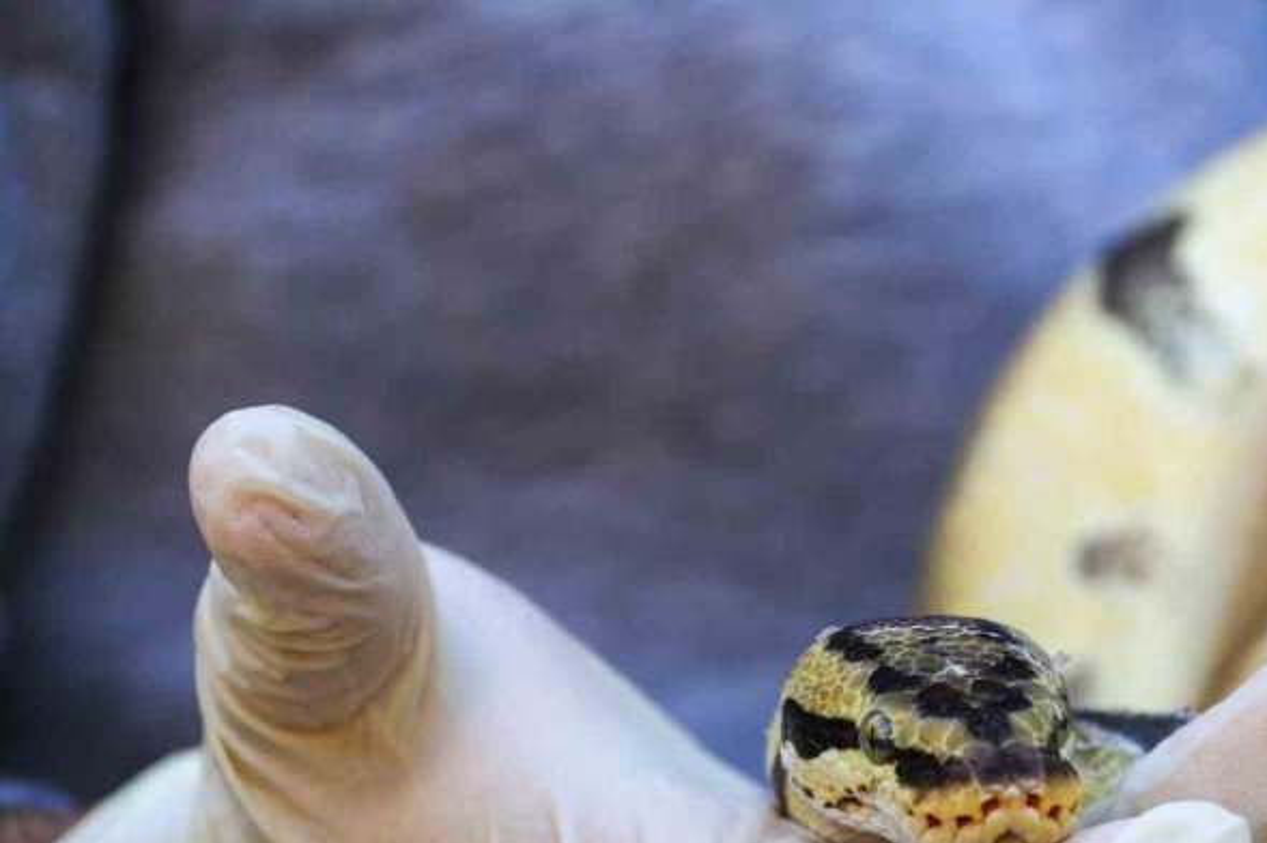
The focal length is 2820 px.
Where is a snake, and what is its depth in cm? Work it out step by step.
Pixel: (943, 745)
Opposite edges: (771, 736), (1179, 723)
Apparent size = √((1179 - 771)² + (736 - 723)²) = 408 px
Real size ≈ 5.1 cm
Depth = focal length · real size / apparent size = 2820 · 5.1 / 408 = 35.2 cm
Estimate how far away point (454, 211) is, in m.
0.603
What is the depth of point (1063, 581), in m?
0.530
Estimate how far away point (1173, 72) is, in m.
0.661
